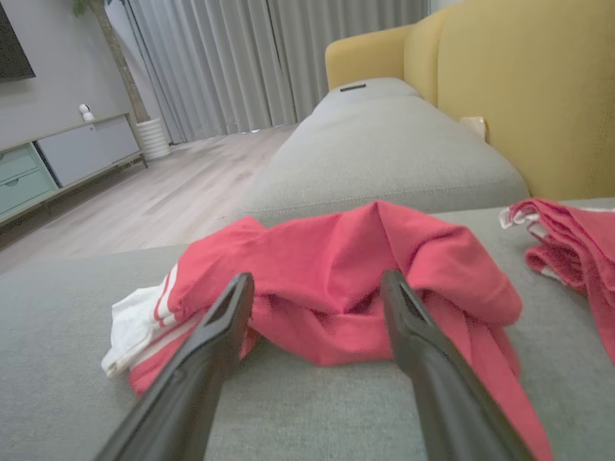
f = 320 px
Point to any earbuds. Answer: not in view
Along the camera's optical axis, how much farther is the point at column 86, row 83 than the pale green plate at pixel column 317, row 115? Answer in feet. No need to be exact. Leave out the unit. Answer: no pale green plate in view
Locate a yellow backrest with one point. Answer: column 575, row 97
